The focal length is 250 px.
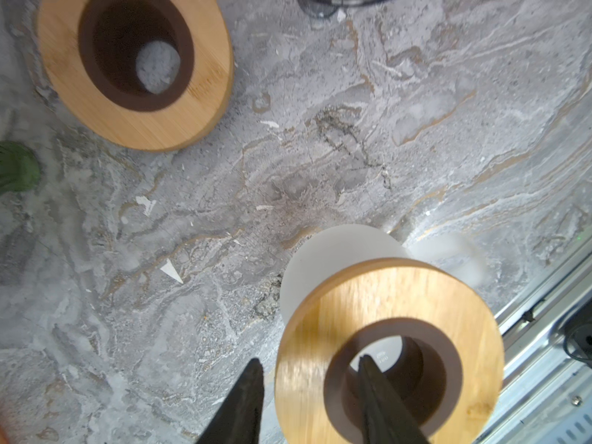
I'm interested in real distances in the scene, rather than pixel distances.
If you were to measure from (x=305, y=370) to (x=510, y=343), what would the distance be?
0.767 feet

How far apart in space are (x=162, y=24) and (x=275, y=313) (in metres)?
0.191

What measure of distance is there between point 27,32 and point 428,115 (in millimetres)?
264

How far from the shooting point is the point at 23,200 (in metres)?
0.181

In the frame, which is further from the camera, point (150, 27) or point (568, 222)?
point (568, 222)

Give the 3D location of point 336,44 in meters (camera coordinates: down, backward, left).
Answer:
(-0.112, -0.170, -0.028)

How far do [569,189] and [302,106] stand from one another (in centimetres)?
22.4

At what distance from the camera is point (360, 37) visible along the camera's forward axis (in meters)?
0.170

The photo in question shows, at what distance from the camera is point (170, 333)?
0.200 m

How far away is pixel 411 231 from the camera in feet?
0.630

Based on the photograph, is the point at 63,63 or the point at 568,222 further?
the point at 568,222

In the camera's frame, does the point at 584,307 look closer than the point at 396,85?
No

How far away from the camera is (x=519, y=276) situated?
20.1 centimetres

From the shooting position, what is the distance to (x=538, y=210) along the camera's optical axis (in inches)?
7.56

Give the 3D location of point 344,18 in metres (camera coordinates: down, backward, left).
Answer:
(-0.127, -0.168, -0.033)

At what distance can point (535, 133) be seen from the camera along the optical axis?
0.182 m

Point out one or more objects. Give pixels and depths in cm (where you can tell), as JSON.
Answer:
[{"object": "wooden-ringed frosted white cup", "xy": [384, 296], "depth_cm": 8.6}, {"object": "flat brown-collared wooden ring", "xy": [212, 77]}]

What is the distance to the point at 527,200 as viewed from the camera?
0.190 m
